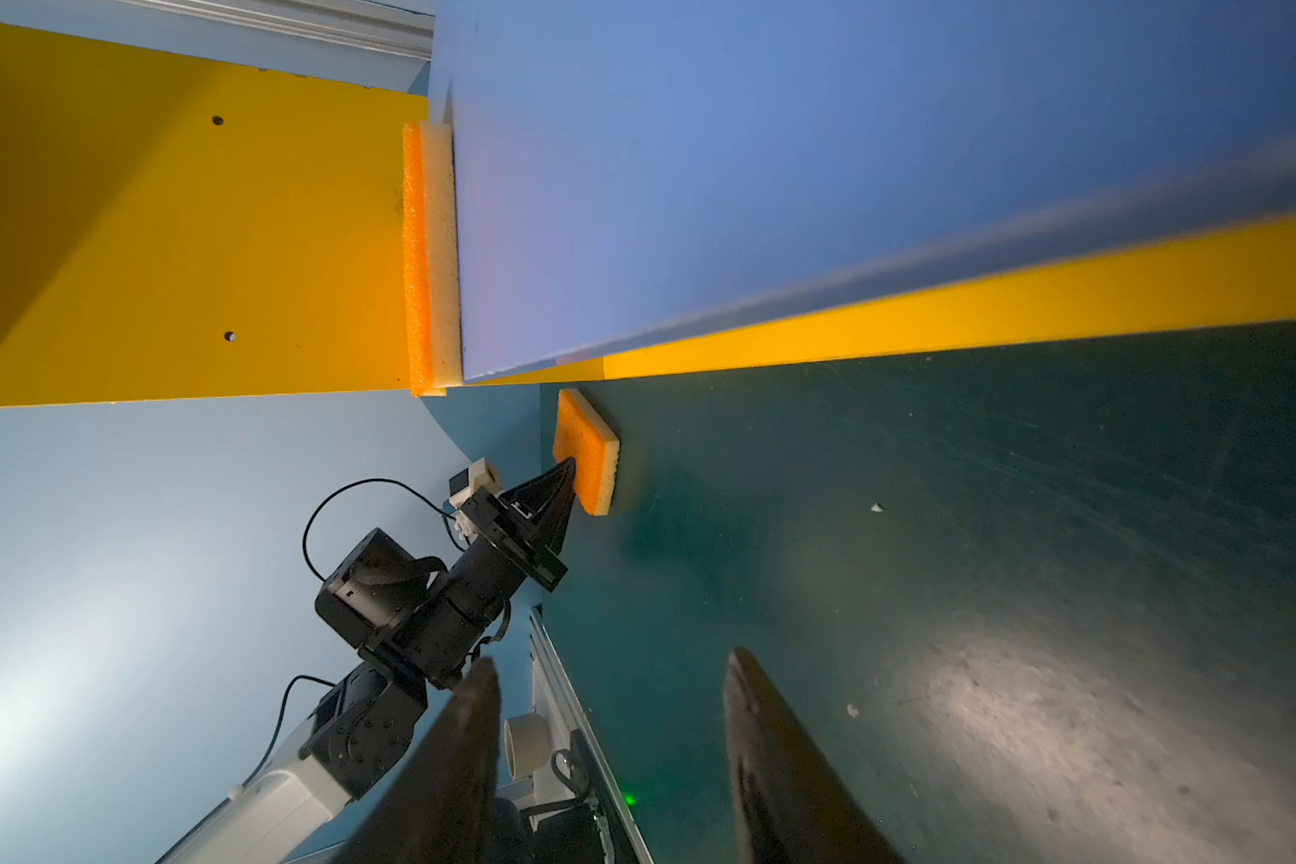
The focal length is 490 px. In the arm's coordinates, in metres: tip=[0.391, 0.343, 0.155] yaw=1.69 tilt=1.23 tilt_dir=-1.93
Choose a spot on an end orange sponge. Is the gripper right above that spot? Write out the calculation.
End orange sponge: at (430, 187)
Going straight down, the gripper lands at: (1030, 569)
Offset right in the image ≈ -0.154 m
Offset up in the image ≈ 0.139 m
Image right, in the arm's axes = (cos(yaw), sin(yaw)) = (cos(1.69), sin(1.69)) = (-0.119, 0.993)
Image up, in the arm's axes = (-sin(yaw), cos(yaw)) = (-0.993, -0.119)
Move = offset right × image right + offset up × image up = -0.154 × (-0.119, 0.993) + 0.139 × (-0.993, -0.119) = (-0.120, -0.169) m
Goal = tip + move = (0.391, 0.343) + (-0.120, -0.169) = (0.271, 0.174) m
Length of the move = √((-0.120)² + (-0.169)²) = 0.207 m
Lined up (within 0.02 m)? 0.207 ≥ 0.02, so no
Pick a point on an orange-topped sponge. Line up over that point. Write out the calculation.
Orange-topped sponge: at (585, 442)
Going straight down, the gripper lands at: (1030, 569)
Offset right in the image ≈ -0.328 m
Offset up in the image ≈ 0.008 m
Image right, in the arm's axes = (cos(yaw), sin(yaw)) = (cos(1.69), sin(1.69)) = (-0.119, 0.993)
Image up, in the arm's axes = (-sin(yaw), cos(yaw)) = (-0.993, -0.119)
Move = offset right × image right + offset up × image up = -0.328 × (-0.119, 0.993) + 0.008 × (-0.993, -0.119) = (0.031, -0.327) m
Goal = tip + move = (0.391, 0.343) + (0.031, -0.327) = (0.422, 0.016) m
Length of the move = √(0.031² + (-0.327)²) = 0.328 m
Lined up to begin with (within 0.02 m)? 0.328 ≥ 0.02, so no
